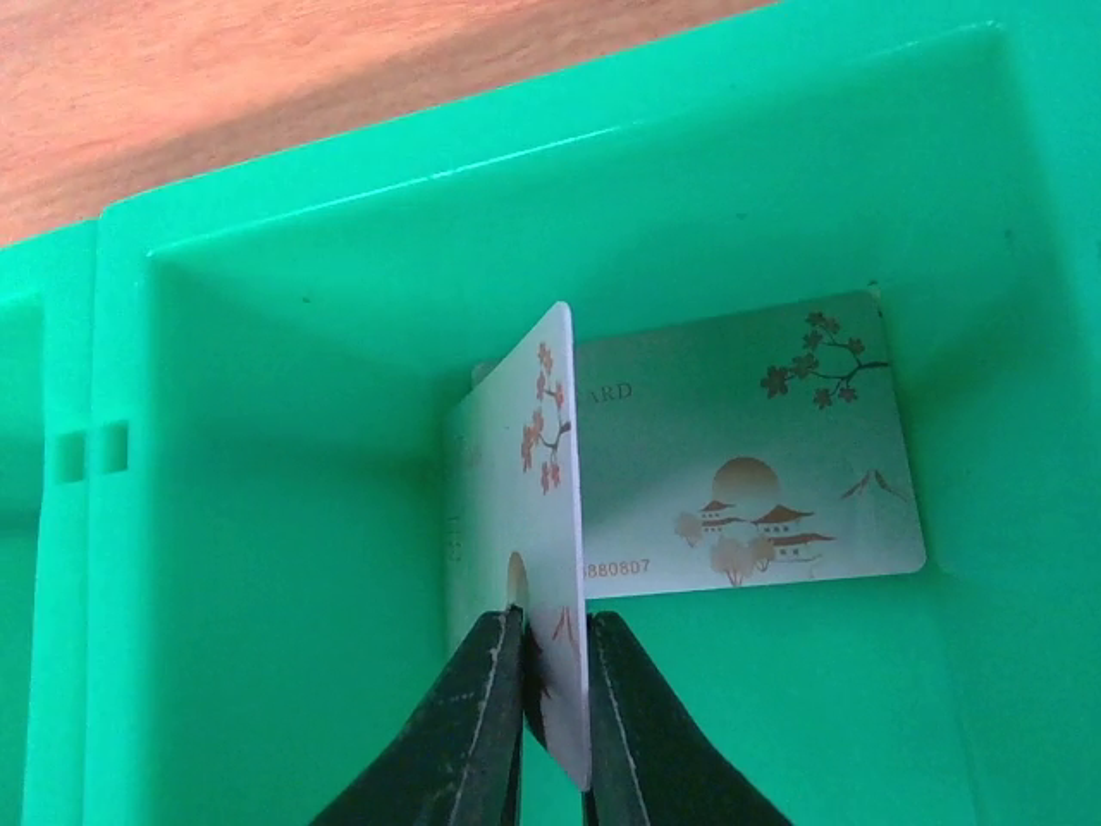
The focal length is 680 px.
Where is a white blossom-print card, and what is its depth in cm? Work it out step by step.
Position in the image: (744, 448)
Opposite edges: (734, 317), (756, 584)
Size in the image = sqrt((756 - 734)^2 + (584 - 317)^2) = 268 px
Physical size: about 5.3 cm
Distance from the camera = focal length * physical size / size in the image = 680 * 5.3 / 268 = 13.4 cm
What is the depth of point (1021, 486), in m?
0.076
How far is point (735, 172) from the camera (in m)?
0.082
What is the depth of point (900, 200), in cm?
9.1
